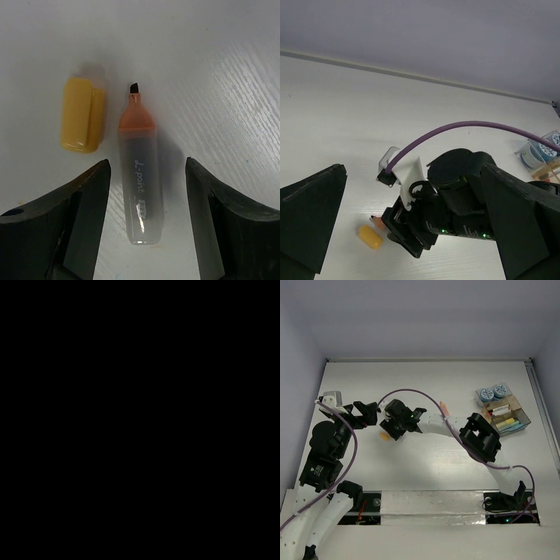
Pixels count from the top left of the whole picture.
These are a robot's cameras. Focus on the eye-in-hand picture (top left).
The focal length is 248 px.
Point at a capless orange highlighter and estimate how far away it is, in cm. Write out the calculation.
Position in the image: (137, 186)
Edge pixels: (132, 85), (147, 244)
Span in the image = sqrt((147 - 132)**2 + (244 - 85)**2) = 160 px
Physical span ~ 10.5 cm
Depth = focal length * physical span / span in the image = 248 * 10.5 / 160 = 16.3 cm
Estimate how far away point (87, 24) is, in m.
0.146
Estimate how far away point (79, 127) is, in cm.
14.3
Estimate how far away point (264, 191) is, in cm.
16.4
